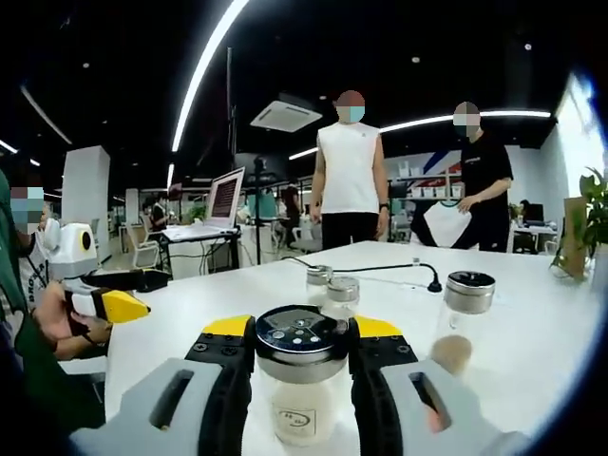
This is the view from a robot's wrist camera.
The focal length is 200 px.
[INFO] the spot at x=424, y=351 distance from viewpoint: 0.19 m
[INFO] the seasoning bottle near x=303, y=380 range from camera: 0.08 m
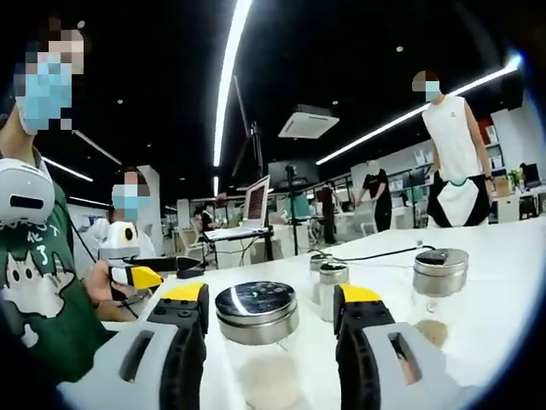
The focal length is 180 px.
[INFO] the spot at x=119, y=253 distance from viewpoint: 0.22 m
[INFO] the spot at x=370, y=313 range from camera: 0.07 m
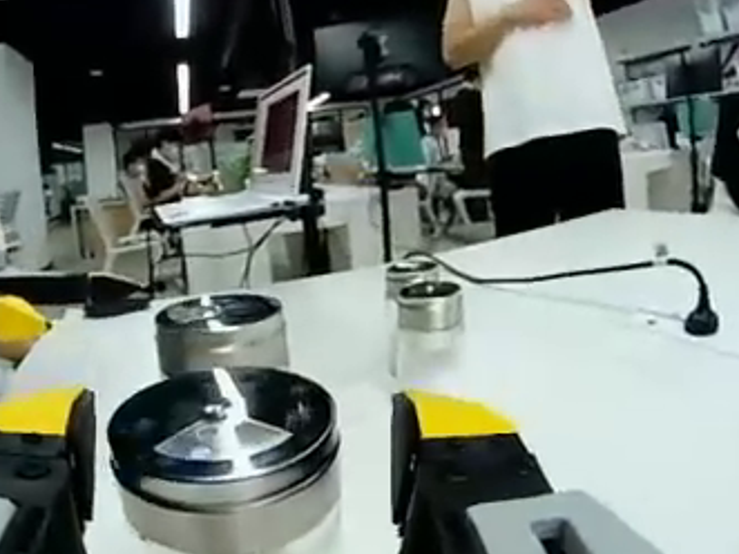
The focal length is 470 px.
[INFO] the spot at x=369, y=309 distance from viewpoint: 0.59 m
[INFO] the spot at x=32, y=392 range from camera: 0.34 m
